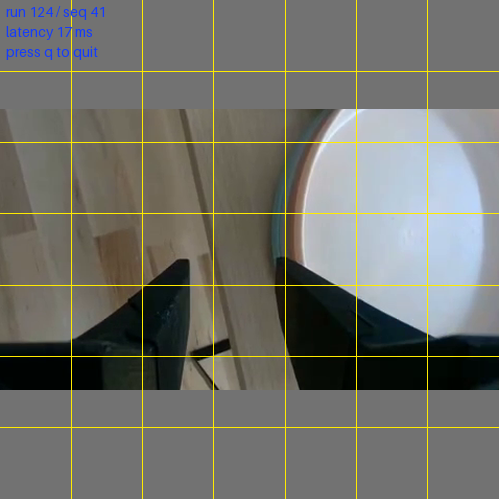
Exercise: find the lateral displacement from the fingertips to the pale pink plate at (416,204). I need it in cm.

Right by 12.4 cm

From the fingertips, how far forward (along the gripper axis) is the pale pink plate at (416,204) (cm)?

10.6 cm

